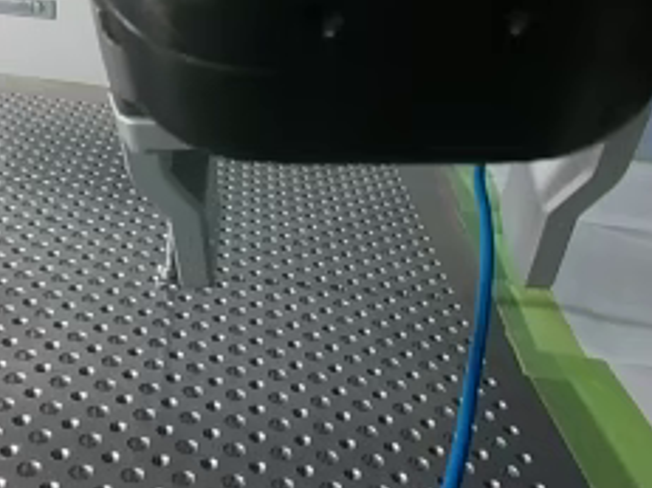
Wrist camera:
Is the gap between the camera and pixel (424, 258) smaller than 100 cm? yes
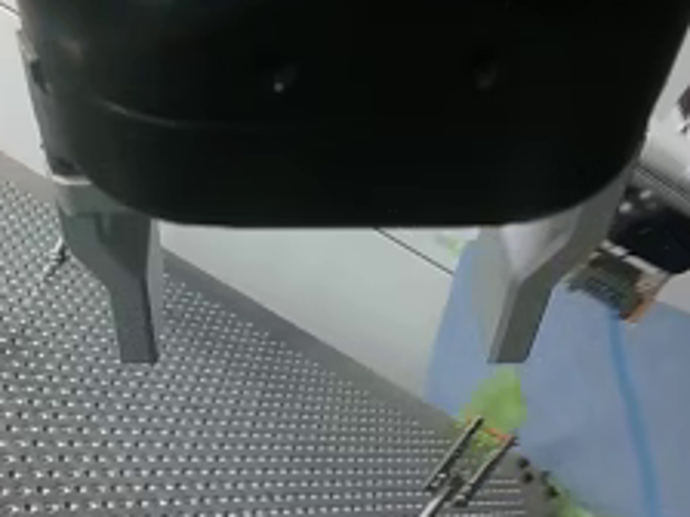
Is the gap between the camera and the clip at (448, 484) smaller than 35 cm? no
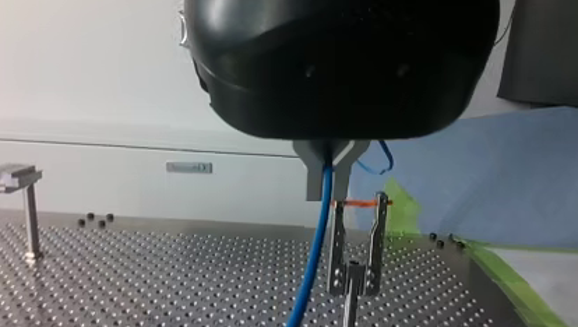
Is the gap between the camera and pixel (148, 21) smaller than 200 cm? yes
